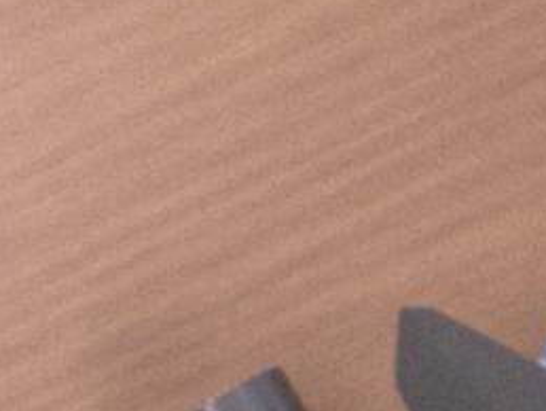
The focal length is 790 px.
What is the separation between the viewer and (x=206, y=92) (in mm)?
208

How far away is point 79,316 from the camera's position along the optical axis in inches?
7.49

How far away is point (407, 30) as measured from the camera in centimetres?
21.0

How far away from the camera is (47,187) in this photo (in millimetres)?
201

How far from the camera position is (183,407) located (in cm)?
18.3

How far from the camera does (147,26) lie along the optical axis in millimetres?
215

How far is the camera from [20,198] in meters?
0.201

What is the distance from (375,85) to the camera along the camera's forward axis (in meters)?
0.205

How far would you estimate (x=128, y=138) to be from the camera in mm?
204
